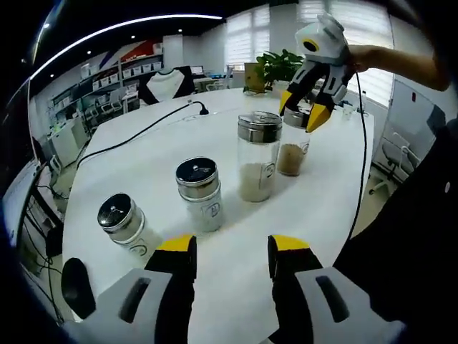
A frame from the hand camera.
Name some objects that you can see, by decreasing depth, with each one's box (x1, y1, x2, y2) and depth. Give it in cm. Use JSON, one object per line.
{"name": "gray office chair", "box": [206, 65, 234, 91], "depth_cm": 251.9}
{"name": "green potted plant", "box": [255, 49, 303, 96], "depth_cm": 79.8}

